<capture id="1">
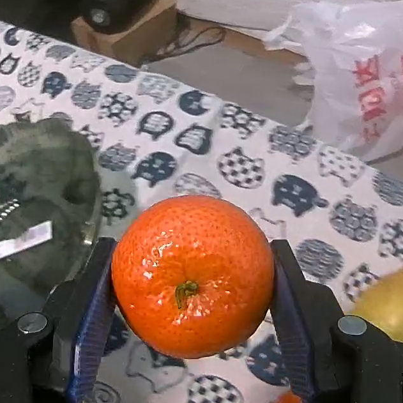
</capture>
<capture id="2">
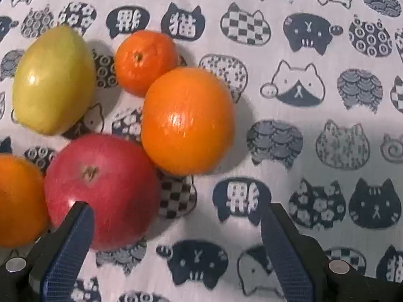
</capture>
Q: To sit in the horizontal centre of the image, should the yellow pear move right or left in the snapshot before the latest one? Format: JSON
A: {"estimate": "left"}
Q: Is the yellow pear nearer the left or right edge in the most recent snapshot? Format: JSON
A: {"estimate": "left"}
